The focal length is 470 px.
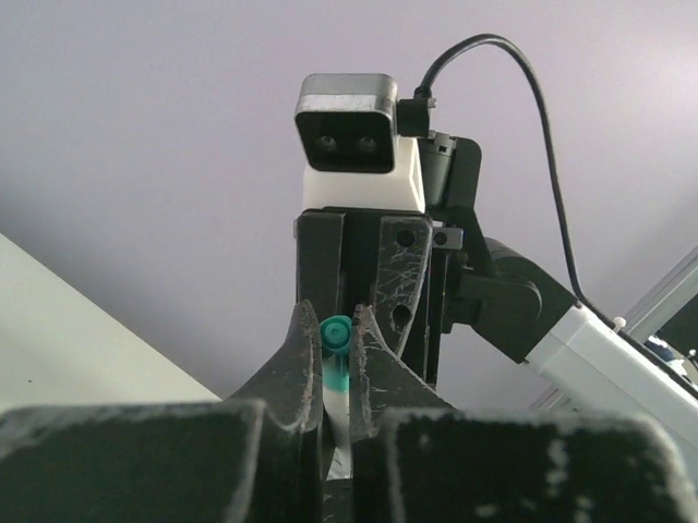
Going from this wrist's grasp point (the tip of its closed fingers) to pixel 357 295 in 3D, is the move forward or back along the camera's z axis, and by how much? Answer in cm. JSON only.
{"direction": "forward", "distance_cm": 7.7}

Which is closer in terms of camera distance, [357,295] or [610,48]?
[357,295]

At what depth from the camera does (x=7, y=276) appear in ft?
1.54

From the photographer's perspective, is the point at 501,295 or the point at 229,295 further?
the point at 229,295

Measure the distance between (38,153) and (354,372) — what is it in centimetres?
69.6

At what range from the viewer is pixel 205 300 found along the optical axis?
2.176 ft

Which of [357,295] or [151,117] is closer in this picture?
[357,295]

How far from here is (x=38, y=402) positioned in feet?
1.27

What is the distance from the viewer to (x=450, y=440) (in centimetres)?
3.3

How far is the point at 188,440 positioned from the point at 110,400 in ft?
1.58

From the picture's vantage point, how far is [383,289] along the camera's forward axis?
21.2 cm

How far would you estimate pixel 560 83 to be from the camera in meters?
0.60

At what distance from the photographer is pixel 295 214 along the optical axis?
2.099 feet

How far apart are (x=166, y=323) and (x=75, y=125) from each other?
0.29 m

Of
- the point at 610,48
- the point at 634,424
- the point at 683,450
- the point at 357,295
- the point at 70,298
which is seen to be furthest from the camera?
the point at 610,48

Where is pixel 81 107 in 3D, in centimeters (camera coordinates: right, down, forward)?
(-35.4, -20.4, 61.3)

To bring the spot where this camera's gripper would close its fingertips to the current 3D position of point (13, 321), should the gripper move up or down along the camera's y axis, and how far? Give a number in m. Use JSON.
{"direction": "down", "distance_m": 0.038}

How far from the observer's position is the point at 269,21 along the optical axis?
591mm

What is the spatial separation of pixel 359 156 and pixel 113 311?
574 millimetres

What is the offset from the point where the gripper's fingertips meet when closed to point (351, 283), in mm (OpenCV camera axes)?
(4, -8, 77)

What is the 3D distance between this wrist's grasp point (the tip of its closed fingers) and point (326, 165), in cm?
9.5

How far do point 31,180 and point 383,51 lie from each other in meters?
0.50

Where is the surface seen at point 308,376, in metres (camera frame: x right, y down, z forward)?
(-0.008, 0.023, 0.092)

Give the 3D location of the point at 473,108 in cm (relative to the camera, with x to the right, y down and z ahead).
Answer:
(16.2, -19.9, 61.0)

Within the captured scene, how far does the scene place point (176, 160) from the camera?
0.63 m

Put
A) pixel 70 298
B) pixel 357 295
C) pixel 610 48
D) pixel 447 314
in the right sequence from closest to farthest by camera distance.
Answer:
pixel 357 295, pixel 447 314, pixel 70 298, pixel 610 48

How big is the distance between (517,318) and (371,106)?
17.3 centimetres
